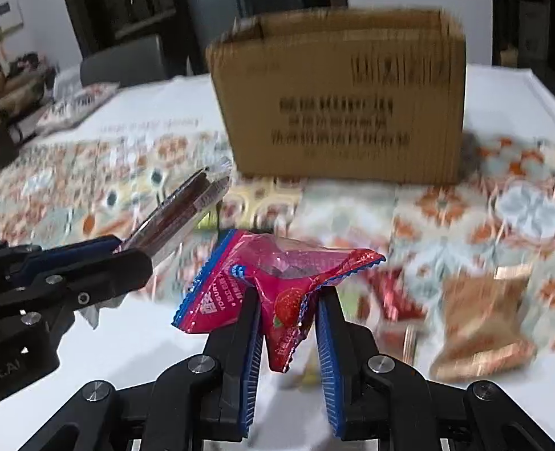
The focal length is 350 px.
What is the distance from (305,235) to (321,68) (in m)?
0.143

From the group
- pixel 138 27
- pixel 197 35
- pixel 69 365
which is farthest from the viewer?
pixel 138 27

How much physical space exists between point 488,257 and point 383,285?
3.79 inches

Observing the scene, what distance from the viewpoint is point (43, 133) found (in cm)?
75.8

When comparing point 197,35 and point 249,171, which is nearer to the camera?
point 249,171

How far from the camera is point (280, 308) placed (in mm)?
113

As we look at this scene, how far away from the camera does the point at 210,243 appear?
0.320 metres

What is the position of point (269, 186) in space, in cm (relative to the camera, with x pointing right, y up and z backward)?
(-0.8, 4.1, -37.0)

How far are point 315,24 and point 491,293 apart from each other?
1.140 ft

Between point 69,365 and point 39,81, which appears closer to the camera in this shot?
point 69,365

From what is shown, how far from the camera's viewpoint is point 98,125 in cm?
67.4

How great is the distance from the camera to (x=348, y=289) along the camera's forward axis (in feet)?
0.825

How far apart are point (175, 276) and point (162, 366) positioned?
87 millimetres

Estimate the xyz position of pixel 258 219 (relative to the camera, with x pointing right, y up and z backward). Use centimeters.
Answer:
(-1.8, 0.5, -33.3)

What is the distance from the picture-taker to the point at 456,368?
0.175m

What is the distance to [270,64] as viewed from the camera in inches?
11.02

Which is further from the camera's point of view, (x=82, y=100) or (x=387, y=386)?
(x=82, y=100)

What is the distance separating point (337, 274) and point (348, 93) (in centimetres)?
20.2

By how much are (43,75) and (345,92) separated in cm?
88.3

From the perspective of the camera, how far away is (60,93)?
71.7 centimetres

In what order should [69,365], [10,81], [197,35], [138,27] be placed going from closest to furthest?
[69,365], [10,81], [197,35], [138,27]

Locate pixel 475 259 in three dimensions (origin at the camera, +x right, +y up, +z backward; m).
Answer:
(0.155, -0.029, -0.245)

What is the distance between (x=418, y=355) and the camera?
0.202 meters
